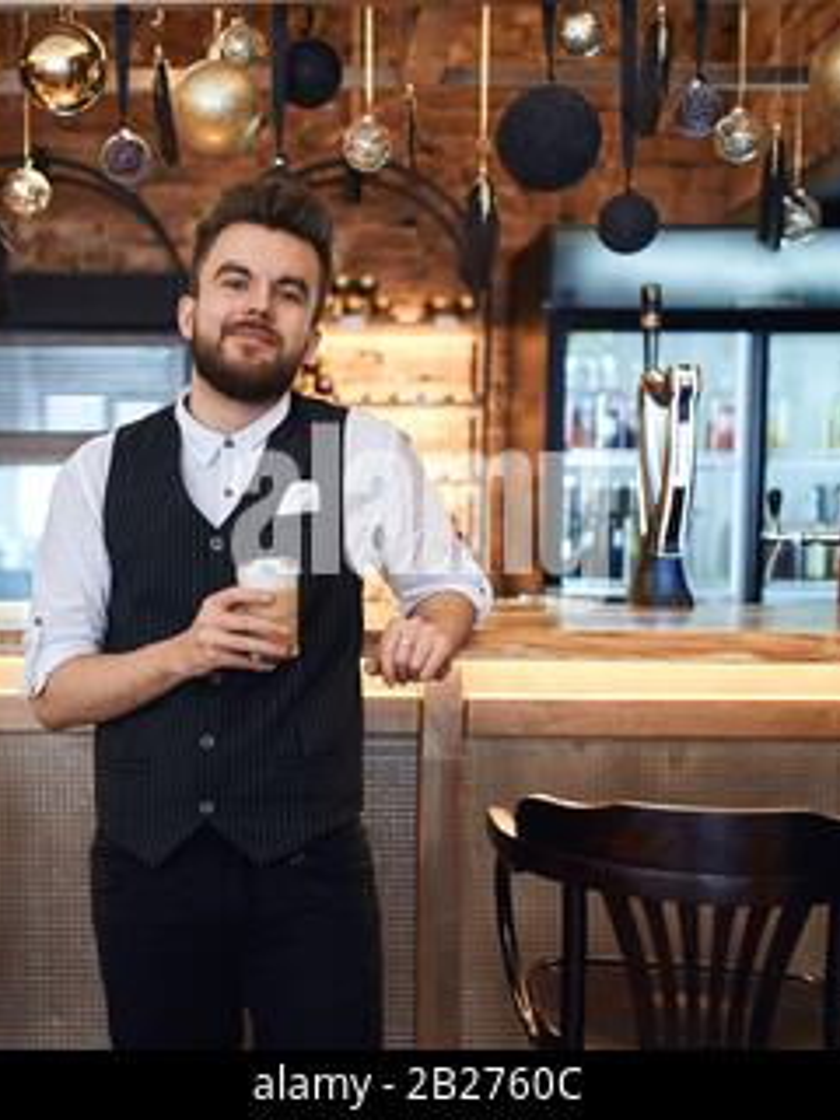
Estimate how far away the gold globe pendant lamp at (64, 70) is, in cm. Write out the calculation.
Edges: (31, 36), (92, 106)
Real size: about 18.8 cm
Size in pixels = sqrt((92 - 31)^2 + (106 - 36)^2) = 93 px
Focal length: about 1380 px
Distance = focal length * real size / size in pixels = 1380 * 18.8 / 93 = 279.0 cm
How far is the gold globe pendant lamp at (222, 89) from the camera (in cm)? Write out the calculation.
Edges: (213, 8), (236, 152)
Real size: about 30.5 cm
Size in pixels = sqrt((236 - 213)^2 + (152 - 8)^2) = 146 px
Distance = focal length * real size / size in pixels = 1380 * 30.5 / 146 = 288.3 cm
